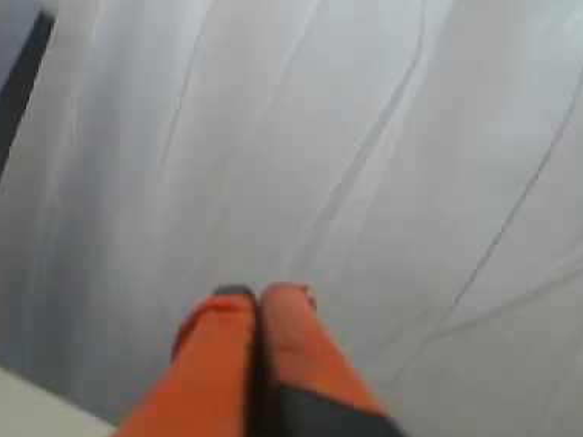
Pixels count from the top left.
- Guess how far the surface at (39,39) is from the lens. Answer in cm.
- 90.2 centimetres
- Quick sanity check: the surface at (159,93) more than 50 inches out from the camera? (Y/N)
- N
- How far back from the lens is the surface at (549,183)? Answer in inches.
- 33.0 inches
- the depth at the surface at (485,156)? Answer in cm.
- 83.9 centimetres
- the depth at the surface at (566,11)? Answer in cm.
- 81.5 centimetres
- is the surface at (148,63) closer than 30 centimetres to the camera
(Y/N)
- N
